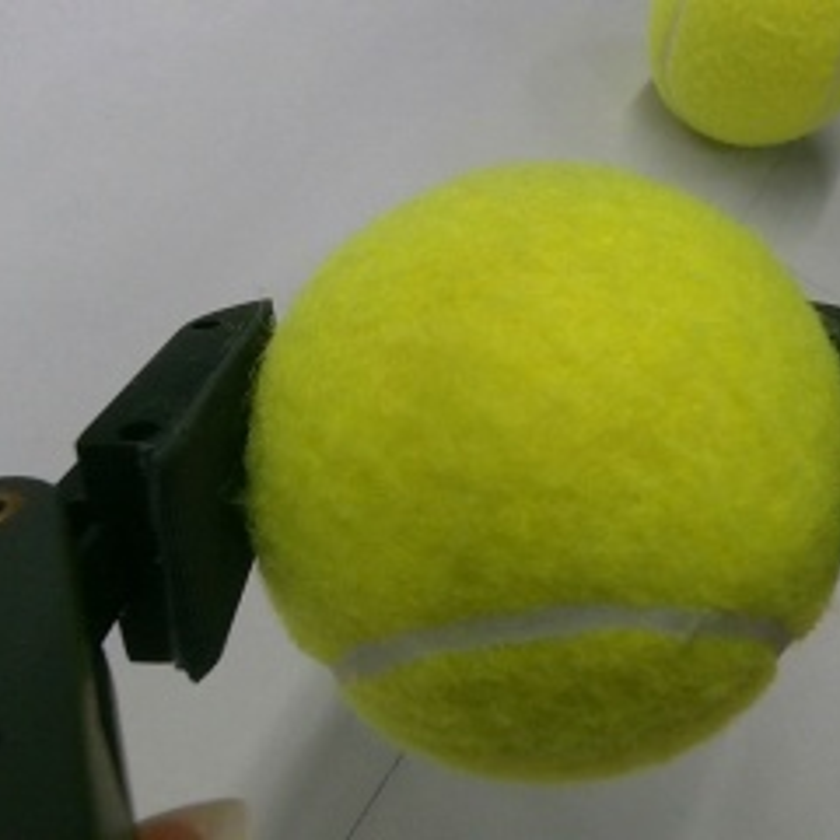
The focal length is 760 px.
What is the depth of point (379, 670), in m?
0.060
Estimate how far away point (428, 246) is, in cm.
6.0
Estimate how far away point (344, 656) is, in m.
0.063
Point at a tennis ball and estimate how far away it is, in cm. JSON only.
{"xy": [551, 453], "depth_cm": 5.1}
